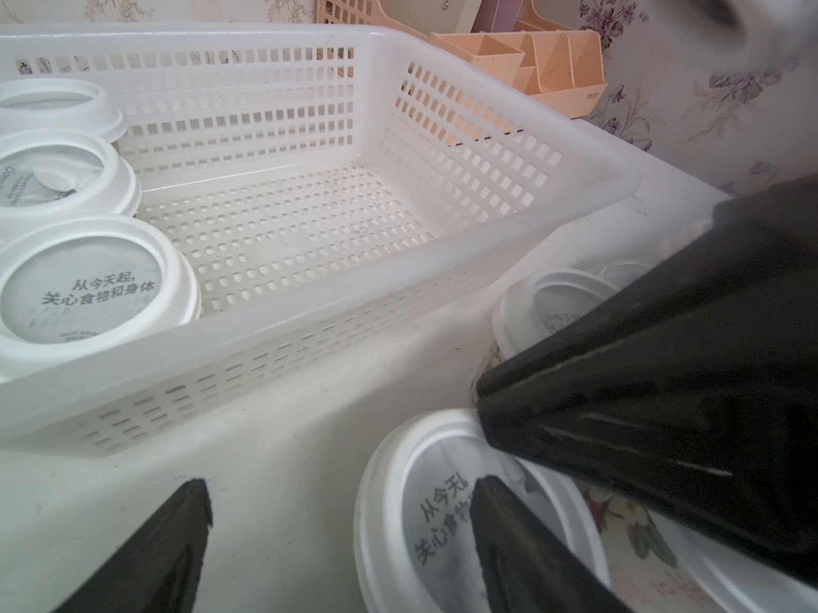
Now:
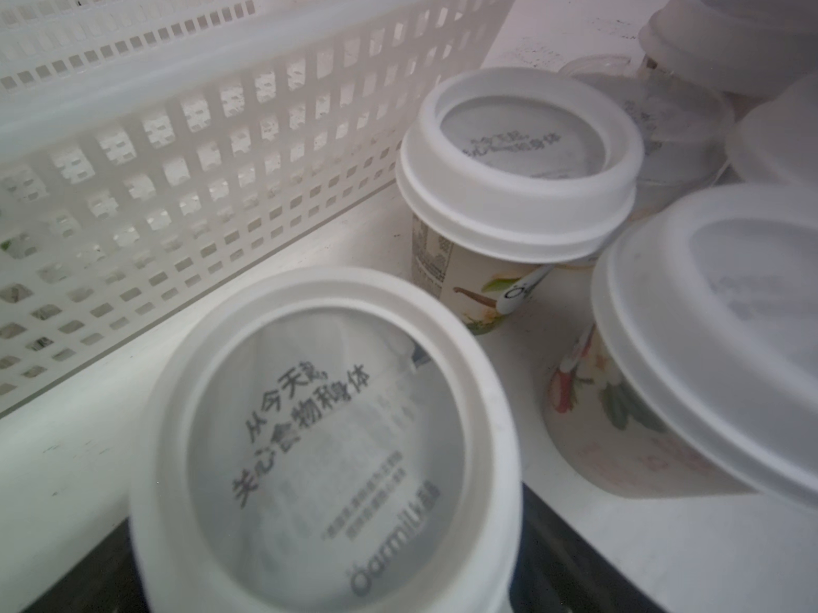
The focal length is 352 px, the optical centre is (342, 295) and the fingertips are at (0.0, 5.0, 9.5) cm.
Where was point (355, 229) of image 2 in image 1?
[423, 335]
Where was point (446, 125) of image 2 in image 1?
[534, 297]
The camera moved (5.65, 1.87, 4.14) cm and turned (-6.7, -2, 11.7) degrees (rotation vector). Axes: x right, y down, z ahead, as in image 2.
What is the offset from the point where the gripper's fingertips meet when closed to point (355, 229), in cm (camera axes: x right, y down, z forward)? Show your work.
Same point in image 1: (423, 335)
Lens distortion: small
With the camera's turn undone = (423, 335) rotated by (6.7, 2, -11.7) degrees = (438, 276)
Disparity in x = 438 - 355 = 83 px
Pixels from centre = 438 - 342 = 96 px
Depth = (focal length · move right - pixels from centre · move ahead) / disparity = (352 · 5.65 - 96 · 4.14) / 83 = (1988.8 - 397.44) / 83 = 1591.36 / 83 = 19.2 cm
Right of the camera ≈ 0.7 cm
Down from the camera ≈ -3.3 cm
Offset = (right, down, depth) - fingertips = (0.7, -3.3, 19.2) - (0.0, 5.0, 9.5) = (0.7, -8.3, 9.7) cm
Between the fingers? no
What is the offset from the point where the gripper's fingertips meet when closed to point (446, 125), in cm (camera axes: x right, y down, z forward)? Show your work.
Same point in image 1: (534, 297)
Lens distortion: small
With the camera's turn undone = (534, 297) rotated by (6.7, 2, -11.7) degrees = (545, 214)
Disparity in x = 545 - 446 = 99 px
Pixels from centre = 545 - 342 = 203 px
Depth = (focal length · move right - pixels from centre · move ahead) / disparity = (352 · 5.65 - 203 · 4.14) / 99 = (1988.8 - 840.42) / 99 = 1148.38 / 99 = 11.6 cm
Right of the camera ≈ 3.4 cm
Down from the camera ≈ -5.2 cm
Offset = (right, down, depth) - fingertips = (3.4, -5.2, 11.6) - (0.0, 5.0, 9.5) = (3.4, -10.2, 2.1) cm
Between the fingers? no
